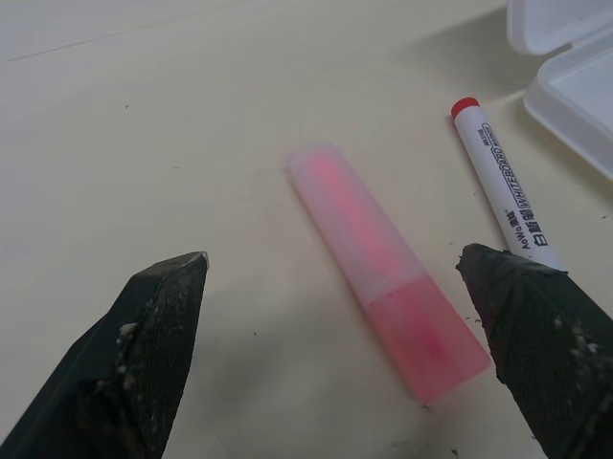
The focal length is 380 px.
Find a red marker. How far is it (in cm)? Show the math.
Location: (505, 185)
Opposite edges: (487, 197), (517, 181)
Apparent span = √((517 − 487)² + (197 − 181)²) = 34 px
Actual span ≈ 1.3 cm
Depth = focal length × actual span / apparent span = 380 × 1.3 / 34 = 14.5 cm
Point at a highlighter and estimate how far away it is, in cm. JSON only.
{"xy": [383, 273], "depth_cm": 13.6}
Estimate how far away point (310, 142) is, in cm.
18.3
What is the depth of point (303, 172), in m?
0.165
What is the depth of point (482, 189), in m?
0.167
